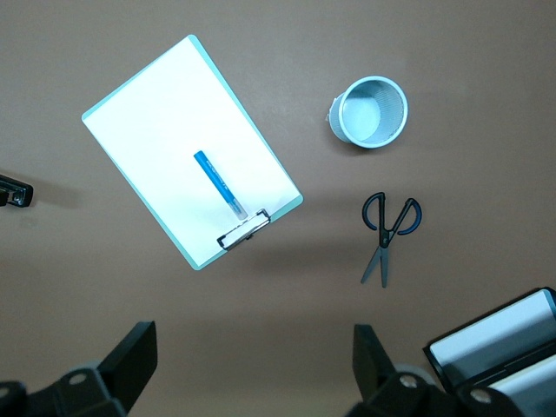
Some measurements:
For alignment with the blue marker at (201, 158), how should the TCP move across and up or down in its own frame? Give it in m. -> left: 0.108 m, up: 0.097 m
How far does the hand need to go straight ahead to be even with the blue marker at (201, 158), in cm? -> 37.7 cm
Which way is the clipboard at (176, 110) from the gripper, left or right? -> left
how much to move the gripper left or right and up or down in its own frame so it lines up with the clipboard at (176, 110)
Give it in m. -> left: 0.148 m, up: 0.172 m
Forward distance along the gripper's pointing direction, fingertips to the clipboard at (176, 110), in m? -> 0.385 m
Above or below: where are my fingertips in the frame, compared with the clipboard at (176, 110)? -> below
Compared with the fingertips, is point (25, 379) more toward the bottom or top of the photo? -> bottom
